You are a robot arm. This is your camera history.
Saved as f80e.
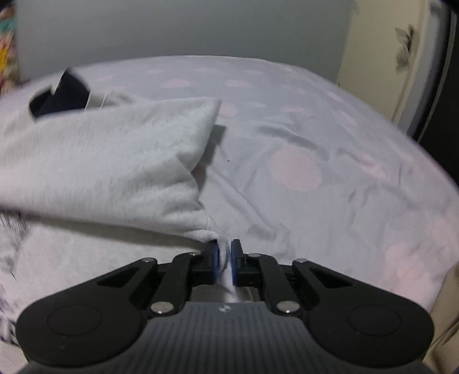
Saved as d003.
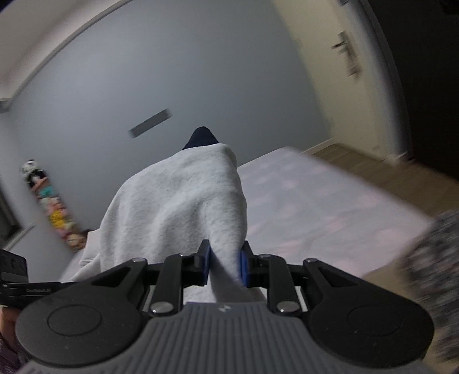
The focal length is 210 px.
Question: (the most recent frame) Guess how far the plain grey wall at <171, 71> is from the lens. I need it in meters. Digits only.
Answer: 1.840

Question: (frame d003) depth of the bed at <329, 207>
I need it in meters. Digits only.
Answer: 0.630

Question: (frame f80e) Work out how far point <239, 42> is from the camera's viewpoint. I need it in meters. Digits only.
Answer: 1.495

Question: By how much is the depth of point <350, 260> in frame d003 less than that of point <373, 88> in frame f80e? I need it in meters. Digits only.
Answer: 0.908

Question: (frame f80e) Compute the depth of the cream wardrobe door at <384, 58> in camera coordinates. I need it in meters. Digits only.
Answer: 1.109

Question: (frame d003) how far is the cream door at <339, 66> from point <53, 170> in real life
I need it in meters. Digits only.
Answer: 3.128

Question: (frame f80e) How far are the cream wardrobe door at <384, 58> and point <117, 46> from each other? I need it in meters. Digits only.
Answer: 2.183

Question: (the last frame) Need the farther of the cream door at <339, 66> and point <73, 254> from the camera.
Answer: point <73, 254>

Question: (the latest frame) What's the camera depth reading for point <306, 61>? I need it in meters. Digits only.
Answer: 1.869

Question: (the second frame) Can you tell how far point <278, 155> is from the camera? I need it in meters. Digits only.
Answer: 1.261

